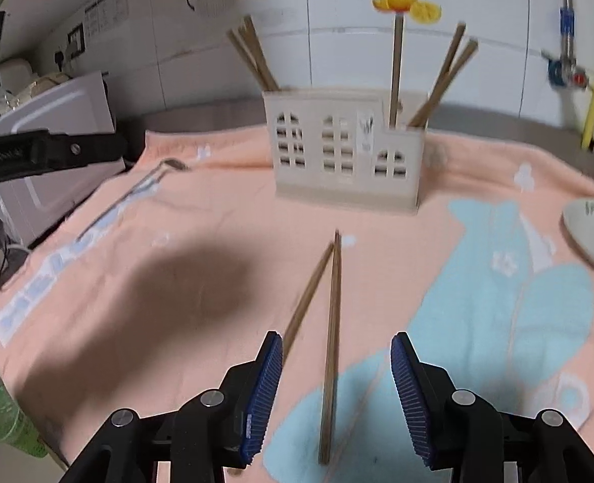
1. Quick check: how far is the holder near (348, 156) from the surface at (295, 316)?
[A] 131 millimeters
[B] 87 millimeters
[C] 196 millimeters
[C]
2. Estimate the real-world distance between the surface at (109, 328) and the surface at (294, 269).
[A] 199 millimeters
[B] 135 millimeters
[A]
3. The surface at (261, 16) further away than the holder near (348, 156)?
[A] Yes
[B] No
[A]
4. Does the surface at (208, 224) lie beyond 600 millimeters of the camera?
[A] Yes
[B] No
[B]
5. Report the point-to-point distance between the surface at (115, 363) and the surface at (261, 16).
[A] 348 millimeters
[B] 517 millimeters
[B]
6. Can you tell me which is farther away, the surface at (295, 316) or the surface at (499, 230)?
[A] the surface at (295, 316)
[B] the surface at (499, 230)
[B]
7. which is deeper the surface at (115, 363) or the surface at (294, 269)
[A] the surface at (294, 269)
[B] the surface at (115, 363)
[A]
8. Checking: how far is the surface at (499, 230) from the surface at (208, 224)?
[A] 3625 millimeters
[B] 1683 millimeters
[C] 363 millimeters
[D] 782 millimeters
[C]
